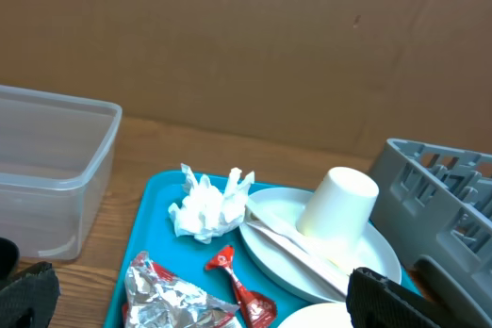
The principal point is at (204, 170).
Where in 3D space is the silver foil wrapper, relative to the camera? Use the camera axes x right, y down, z forward and give the answer in cm.

(-2.2, 10.8, 23.4)

Where would the white tissue be in the camera's coordinate system (x right, y down, z forward)? Give x, y, z in cm.

(0.7, 4.8, 32.6)

